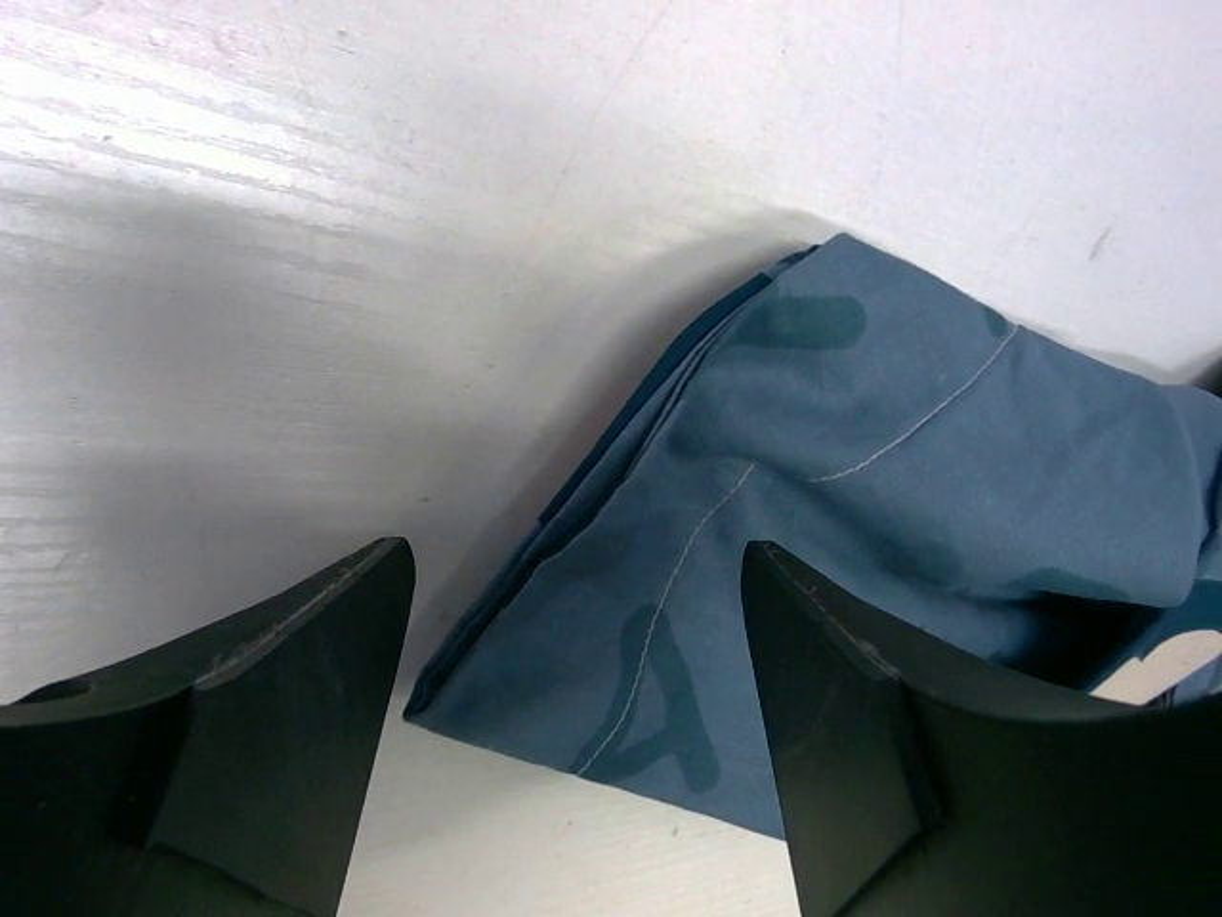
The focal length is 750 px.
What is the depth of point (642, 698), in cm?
18.3
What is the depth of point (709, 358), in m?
0.148
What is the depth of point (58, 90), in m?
0.108
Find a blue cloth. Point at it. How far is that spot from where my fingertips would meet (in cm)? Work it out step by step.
Where the fingertips would meet: pixel (575, 555), depth ≈ 14.9 cm
Blue cloth: pixel (850, 415), depth ≈ 15.9 cm
Ahead = object depth - fingertip depth = 15.9 - 14.9 = 1.0 cm
Right of the fingertips ≈ 5.8 cm
Down from the fingertips ≈ -2.9 cm
Total distance = √(ahead² + right² + down²) = √(1.0² + 5.8² + (-2.9)²) = 6.6 cm
